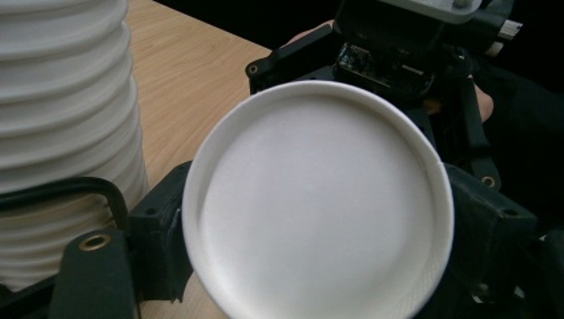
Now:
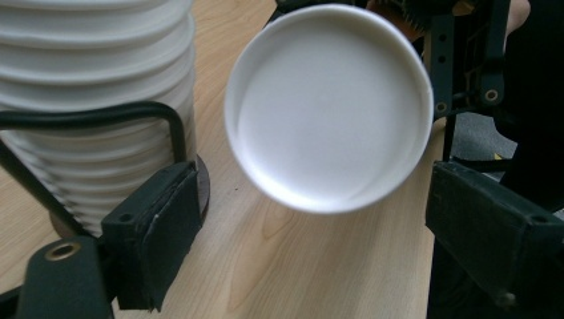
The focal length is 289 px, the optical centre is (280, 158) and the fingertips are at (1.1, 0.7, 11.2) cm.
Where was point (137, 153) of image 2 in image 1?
[69, 227]
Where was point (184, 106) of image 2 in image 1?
[127, 174]
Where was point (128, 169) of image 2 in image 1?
[56, 243]
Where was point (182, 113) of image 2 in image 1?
[126, 181]
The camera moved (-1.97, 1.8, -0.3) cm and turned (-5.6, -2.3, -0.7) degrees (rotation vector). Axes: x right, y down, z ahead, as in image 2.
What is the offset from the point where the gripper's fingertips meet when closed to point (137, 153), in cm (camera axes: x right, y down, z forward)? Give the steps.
In image 1: (69, 227)
Lens distortion: small
With the camera's turn undone = (69, 227) rotated by (5.6, 2.3, 0.7) degrees = (89, 194)
Shift in x = 89 - 137 = -48 px
Pixels from centre = 89 - 280 = -191 px
Depth = (focal length · move right - pixels from centre · move ahead) / shift = (289 · (-1.97) - (-191) · (-0.3)) / (-48) = (-569.33 - 57.3) / (-48) = -626.63 / (-48) = 13.1 cm
Right of the camera = (x - centre x) · depth / focal length = (137 - 280) · 13.1 / 289 = -6.5 cm
Down from the camera = (y - centre y) · depth / focal length = (153 - 158) · 13.1 / 289 = -0.2 cm
Offset = (right, down, depth) - fingertips = (-6.5, -0.2, 13.1) - (1.1, 0.7, 11.2) = (-7.6, -0.9, 1.9) cm
Between the fingers? no
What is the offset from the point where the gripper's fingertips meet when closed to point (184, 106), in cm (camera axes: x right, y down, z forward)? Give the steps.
In image 1: (127, 174)
Lens distortion: small
With the camera's turn undone = (127, 174) rotated by (5.6, 2.3, 0.7) degrees = (142, 144)
Shift in x = 142 - 184 = -42 px
Pixels from centre = 142 - 280 = -138 px
Depth = (focal length · move right - pixels from centre · move ahead) / shift = (289 · (-1.97) - (-138) · (-0.3)) / (-42) = (-569.33 - 41.4) / (-42) = -610.73 / (-42) = 14.5 cm
Right of the camera = (x - centre x) · depth / focal length = (184 - 280) · 14.5 / 289 = -4.8 cm
Down from the camera = (y - centre y) · depth / focal length = (106 - 158) · 14.5 / 289 = -2.6 cm
Offset = (right, down, depth) - fingertips = (-4.8, -2.6, 14.5) - (1.1, 0.7, 11.2) = (-5.9, -3.3, 3.3) cm
Between the fingers? no
